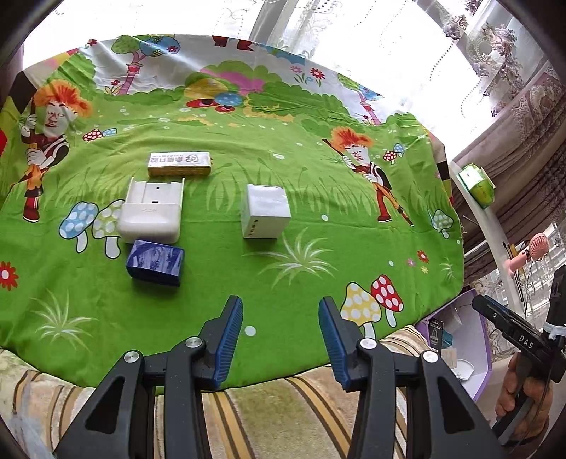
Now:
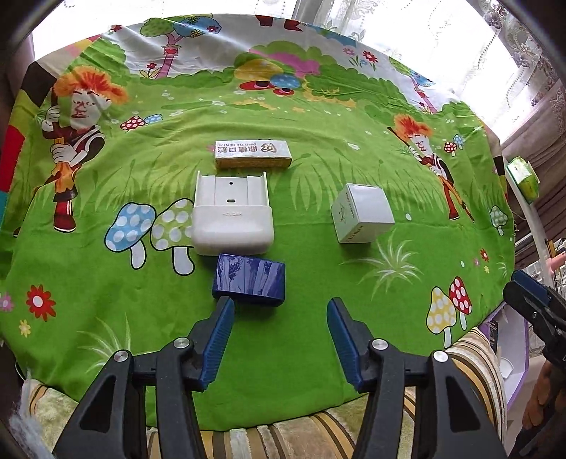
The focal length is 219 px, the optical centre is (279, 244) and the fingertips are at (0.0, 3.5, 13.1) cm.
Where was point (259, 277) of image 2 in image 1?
[161, 258]
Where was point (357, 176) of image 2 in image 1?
[274, 181]
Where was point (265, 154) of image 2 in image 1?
[187, 163]
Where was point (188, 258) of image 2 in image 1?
[117, 246]
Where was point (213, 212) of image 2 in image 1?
[135, 208]
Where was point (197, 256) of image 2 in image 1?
[124, 244]
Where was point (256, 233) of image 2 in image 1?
[163, 225]
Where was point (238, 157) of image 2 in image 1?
[165, 166]
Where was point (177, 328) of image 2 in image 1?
[102, 298]
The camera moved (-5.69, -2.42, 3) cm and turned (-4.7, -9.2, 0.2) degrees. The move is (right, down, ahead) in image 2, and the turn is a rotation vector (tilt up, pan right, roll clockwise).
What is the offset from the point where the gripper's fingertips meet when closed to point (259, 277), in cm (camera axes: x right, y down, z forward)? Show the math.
Same point in image 1: (161, 258)
Lens distortion: too large to triangulate
Depth ≈ 14.4 cm
Right of the camera = (x − centre x) × depth ÷ focal length = (259 − 279) × 14.4 ÷ 219 = -1.3 cm
Down from the camera = (y − centre y) × depth ÷ focal length = (277 − 244) × 14.4 ÷ 219 = 2.2 cm
From the fingertips = (right, down, depth) − fingertips = (-1.3, 2.2, 14.4) − (0.0, 3.5, 13.1) = (-1.3, -1.3, 1.3) cm
Would closing now pinch that exact spot? no
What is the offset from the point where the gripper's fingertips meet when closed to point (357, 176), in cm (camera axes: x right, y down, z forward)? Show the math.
Same point in image 1: (274, 181)
Lens distortion: too large to triangulate
Depth ≈ 24.6 cm
Right of the camera ≈ 9.6 cm
Down from the camera ≈ -8.4 cm
From the fingertips = (right, down, depth) − fingertips = (9.6, -8.4, 24.6) − (0.0, 3.5, 13.1) = (9.6, -11.9, 11.5) cm
Would closing now pinch that exact spot? no
